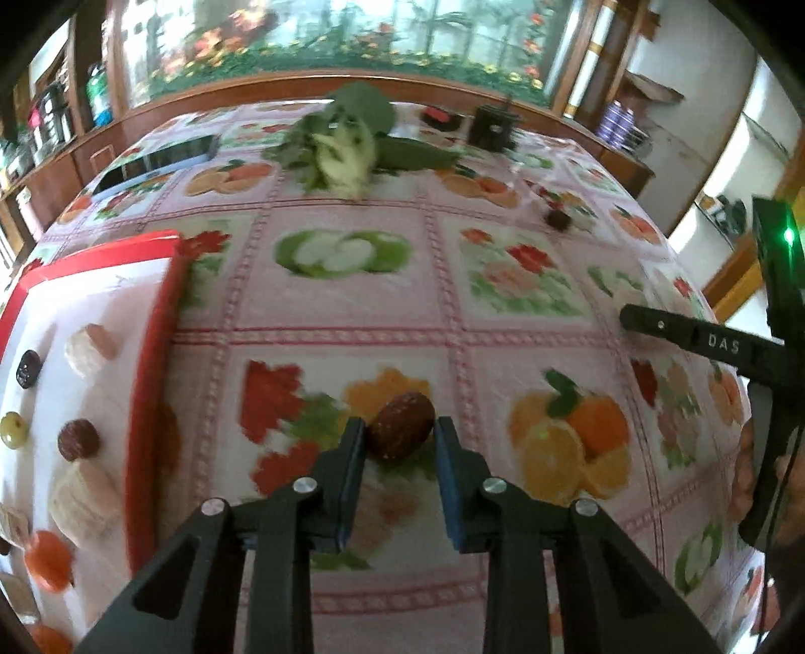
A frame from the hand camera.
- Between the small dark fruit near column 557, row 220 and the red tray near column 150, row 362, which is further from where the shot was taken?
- the small dark fruit
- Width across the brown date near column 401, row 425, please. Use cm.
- 3 centimeters
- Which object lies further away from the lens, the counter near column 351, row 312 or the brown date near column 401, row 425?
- the counter
